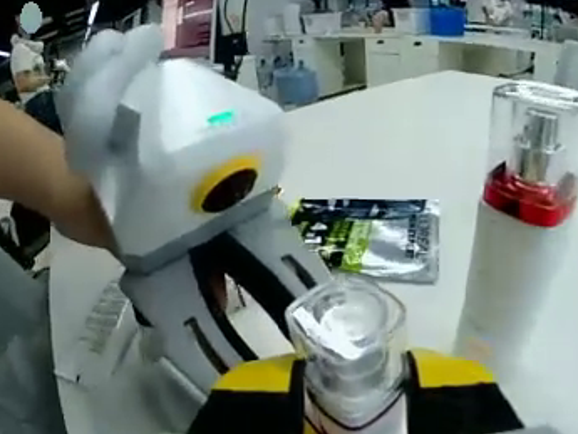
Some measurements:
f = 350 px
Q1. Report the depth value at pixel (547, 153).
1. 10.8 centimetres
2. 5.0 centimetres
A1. 1

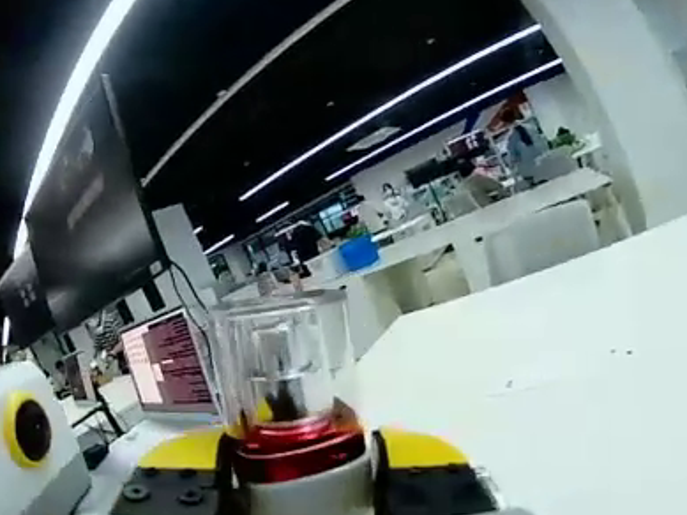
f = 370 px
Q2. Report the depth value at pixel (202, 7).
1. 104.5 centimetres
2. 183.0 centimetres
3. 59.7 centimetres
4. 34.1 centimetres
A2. 2

